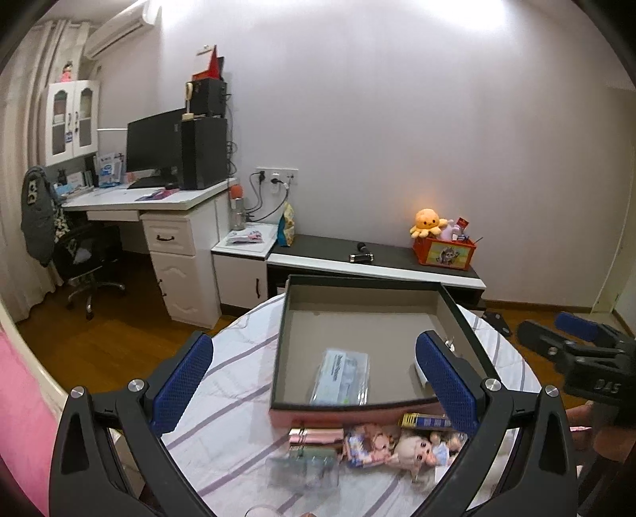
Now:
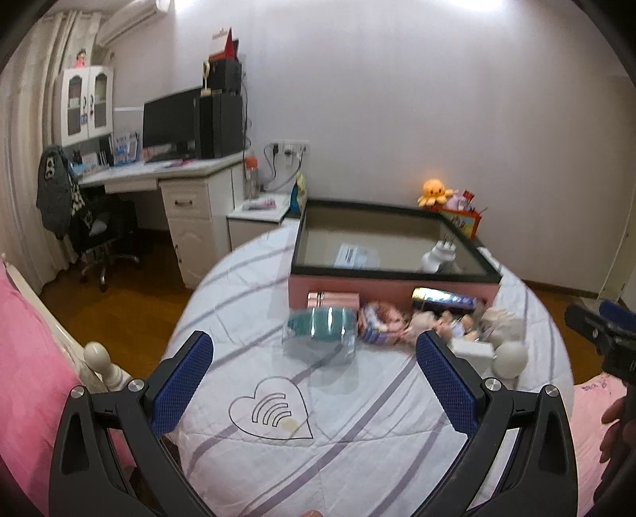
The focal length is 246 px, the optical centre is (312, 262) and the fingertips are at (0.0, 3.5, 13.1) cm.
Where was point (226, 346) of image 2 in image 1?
[212, 474]
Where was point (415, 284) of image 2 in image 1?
[403, 410]
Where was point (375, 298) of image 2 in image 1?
[361, 422]
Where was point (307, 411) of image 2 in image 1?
out of view
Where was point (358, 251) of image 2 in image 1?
[346, 360]
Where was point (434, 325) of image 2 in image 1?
[421, 452]
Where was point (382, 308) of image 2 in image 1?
[368, 432]
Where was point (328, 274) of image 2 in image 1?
[311, 410]
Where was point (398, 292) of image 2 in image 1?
[385, 416]
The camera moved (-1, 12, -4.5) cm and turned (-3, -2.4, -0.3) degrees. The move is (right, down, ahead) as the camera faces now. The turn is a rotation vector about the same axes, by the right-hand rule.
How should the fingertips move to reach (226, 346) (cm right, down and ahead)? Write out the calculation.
Match in image 1: (212, 474)
Lens distortion: too large to triangulate
Depth by eye ≈ 22.2 cm
Right of the camera ≈ -8.5 cm
Down from the camera ≈ 8.4 cm
Offset = (right, down, depth) - fingertips = (-8.5, 8.4, 22.2) - (0.0, 3.5, 13.1) = (-8.5, 4.9, 9.1) cm
Would the fingertips close on that exact spot? no
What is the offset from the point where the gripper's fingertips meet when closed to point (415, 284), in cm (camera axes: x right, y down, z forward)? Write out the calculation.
Match in image 1: (403, 410)
Lens distortion: too large to triangulate
Depth by eye ≈ 26.0 cm
Right of the camera ≈ 11.7 cm
Down from the camera ≈ 2.6 cm
Offset = (right, down, depth) - fingertips = (11.7, 2.6, 26.0) - (0.0, 3.5, 13.1) = (11.7, -0.9, 12.9) cm
Would the fingertips close on that exact spot? no
